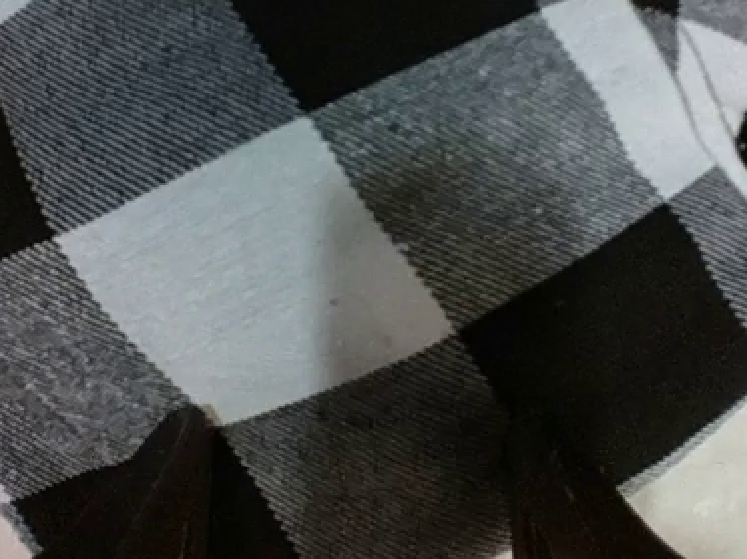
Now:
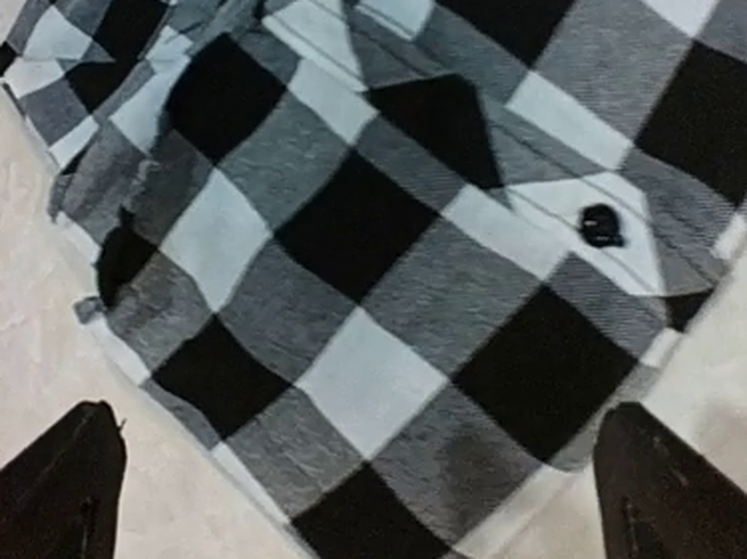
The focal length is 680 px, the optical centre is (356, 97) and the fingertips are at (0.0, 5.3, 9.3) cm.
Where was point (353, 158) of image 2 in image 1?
out of view
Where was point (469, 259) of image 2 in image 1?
[562, 111]
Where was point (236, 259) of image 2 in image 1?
out of view
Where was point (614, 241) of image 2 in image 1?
out of view
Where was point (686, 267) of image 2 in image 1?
out of view
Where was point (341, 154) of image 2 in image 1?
out of view
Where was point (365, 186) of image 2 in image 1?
out of view
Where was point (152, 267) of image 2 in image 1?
out of view
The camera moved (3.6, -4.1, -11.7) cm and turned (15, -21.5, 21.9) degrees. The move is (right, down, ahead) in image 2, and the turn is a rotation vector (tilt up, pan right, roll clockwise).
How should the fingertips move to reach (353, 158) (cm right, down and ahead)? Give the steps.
Same point in image 1: out of view, so can't triangulate
Depth ≈ 21.7 cm
Right of the camera = (x - centre x) · depth / focal length = (353 - 356) · 21.7 / 680 = -0.1 cm
Down from the camera = (y - centre y) · depth / focal length = (158 - 97) · 21.7 / 680 = 1.9 cm
From the fingertips = (right, down, depth) - fingertips = (-0.1, 1.9, 21.7) - (0.0, 5.3, 9.3) = (-0.1, -3.4, 12.4) cm
If I closed now, would that point be between the fingertips? no
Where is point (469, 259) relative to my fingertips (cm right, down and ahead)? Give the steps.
Same point in image 1: (562, 111)
Lens distortion: small
Without the rotation = (562, 111) rotated by (-15, 21.5, -21.9) degrees = (925, 158)
Shift in x = 925 - 469 = 456 px
Pixels from centre = 925 - 356 = 569 px
Depth = (focal length · move right - pixels from centre · move ahead) / shift = (680 · 3.6 - 569 · (-11.7)) / 456 = (2448 - (-6657.3)) / 456 = 9105.3 / 456 = 20.0 cm
Right of the camera ≈ 3.4 cm
Down from the camera ≈ 4.9 cm
From the fingertips = (right, down, depth) - fingertips = (3.4, 4.9, 20.0) - (0.0, 5.3, 9.3) = (3.4, -0.4, 10.7) cm
If I closed now, would that point be between the fingertips? no
